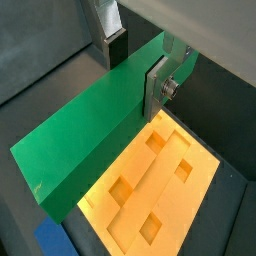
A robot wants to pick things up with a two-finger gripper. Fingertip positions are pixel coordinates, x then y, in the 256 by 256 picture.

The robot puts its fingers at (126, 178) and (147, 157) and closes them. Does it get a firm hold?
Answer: No

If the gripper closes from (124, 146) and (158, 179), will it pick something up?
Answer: Yes

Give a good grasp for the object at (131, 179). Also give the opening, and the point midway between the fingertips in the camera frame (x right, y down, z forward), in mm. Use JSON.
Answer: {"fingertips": [[127, 153], [149, 179]], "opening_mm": 56, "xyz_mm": [26, 55, 302]}

